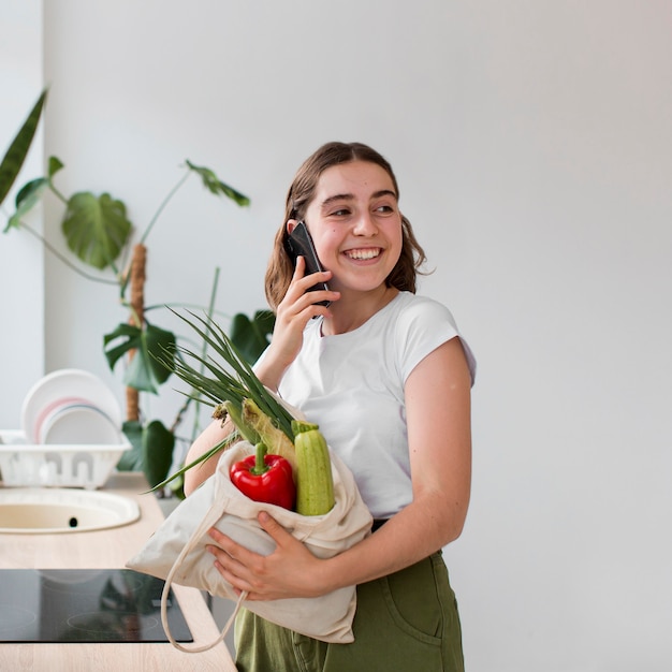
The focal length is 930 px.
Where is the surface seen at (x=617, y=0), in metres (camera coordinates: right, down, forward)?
(1.04, -1.24, 3.43)

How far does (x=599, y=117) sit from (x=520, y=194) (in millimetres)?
411

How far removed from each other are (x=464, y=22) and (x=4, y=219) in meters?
1.76

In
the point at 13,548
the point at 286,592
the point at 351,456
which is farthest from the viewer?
the point at 13,548

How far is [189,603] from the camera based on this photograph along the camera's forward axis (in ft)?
4.87

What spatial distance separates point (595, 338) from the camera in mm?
3428

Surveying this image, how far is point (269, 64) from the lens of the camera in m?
3.24

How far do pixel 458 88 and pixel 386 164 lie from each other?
7.13ft

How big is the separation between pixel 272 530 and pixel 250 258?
2.33m

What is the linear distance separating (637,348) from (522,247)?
57cm

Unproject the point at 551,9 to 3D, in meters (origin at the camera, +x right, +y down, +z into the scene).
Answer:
(0.79, -1.20, 3.42)

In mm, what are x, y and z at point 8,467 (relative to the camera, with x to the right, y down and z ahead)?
(-844, 338, 2393)

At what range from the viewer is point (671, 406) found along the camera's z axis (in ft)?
11.3

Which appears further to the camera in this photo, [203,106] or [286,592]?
[203,106]

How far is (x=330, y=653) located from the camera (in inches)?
45.7

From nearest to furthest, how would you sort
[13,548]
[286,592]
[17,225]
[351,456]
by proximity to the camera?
[286,592], [351,456], [13,548], [17,225]

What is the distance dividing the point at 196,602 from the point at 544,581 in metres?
2.26

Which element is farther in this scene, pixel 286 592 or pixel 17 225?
pixel 17 225

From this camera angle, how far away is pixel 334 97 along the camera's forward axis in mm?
3307

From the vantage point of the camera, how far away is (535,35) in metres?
3.42

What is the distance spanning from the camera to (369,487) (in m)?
1.19

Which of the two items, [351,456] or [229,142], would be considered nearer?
[351,456]

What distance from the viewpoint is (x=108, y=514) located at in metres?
2.27
